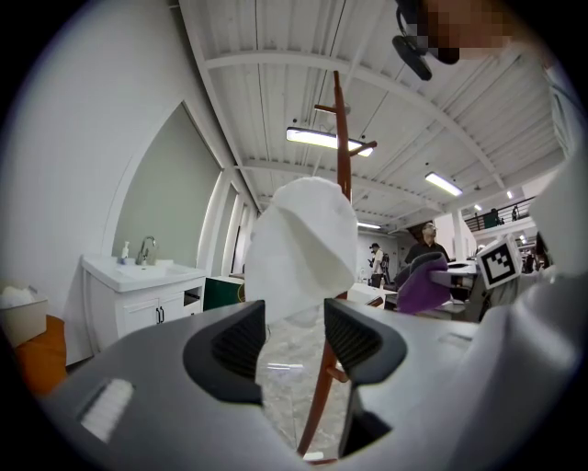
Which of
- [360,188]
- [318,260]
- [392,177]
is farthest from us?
[360,188]

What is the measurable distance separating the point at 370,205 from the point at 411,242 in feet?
7.653

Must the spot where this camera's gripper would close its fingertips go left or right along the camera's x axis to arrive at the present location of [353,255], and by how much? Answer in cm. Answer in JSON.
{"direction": "right", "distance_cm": 8.1}

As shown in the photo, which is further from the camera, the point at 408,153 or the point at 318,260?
the point at 408,153

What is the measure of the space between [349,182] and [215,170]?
2567 mm

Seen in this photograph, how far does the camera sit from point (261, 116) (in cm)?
153.2

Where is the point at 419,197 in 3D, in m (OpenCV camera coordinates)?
(3.128, -0.929, 2.762)

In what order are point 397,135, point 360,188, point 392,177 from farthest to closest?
point 360,188, point 392,177, point 397,135

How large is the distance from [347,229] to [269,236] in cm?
12.8

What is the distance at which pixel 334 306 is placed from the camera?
9.8cm

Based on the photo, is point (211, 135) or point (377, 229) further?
point (377, 229)

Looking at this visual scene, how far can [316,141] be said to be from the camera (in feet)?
5.100

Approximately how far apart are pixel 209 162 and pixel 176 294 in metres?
1.968

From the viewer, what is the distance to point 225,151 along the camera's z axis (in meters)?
2.048

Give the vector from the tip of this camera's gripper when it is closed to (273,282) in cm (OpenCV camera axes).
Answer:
(-3.9, 1.4, 7.2)

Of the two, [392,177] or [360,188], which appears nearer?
[392,177]

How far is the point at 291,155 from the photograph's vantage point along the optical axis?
2.317 meters

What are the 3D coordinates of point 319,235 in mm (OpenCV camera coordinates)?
(32, 3, 190)

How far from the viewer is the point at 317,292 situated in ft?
0.705

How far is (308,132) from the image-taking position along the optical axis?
1.441 m

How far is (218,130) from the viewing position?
1.646 meters

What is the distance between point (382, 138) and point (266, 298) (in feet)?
7.975

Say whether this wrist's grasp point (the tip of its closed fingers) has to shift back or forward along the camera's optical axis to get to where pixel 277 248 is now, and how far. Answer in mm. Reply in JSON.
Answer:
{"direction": "forward", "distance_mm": 86}

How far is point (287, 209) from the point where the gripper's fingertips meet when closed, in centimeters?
13.2

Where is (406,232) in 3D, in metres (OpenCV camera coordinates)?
(4.075, -0.059, 4.315)

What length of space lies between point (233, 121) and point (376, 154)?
228.4cm

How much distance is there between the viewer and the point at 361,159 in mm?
2129
